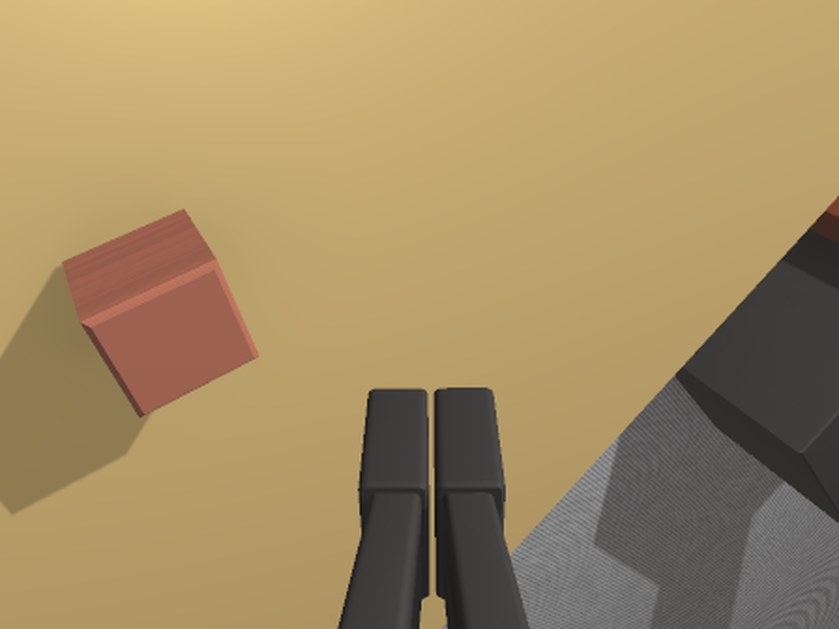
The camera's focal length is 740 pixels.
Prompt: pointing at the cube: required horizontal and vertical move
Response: Left by 5.4 cm and up by 0.2 cm

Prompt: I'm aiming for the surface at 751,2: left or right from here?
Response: Right

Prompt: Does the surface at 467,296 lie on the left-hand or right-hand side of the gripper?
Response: Right

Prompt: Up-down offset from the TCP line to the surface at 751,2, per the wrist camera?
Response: Up by 4.1 cm

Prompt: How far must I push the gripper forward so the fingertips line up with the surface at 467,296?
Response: 10.8 cm

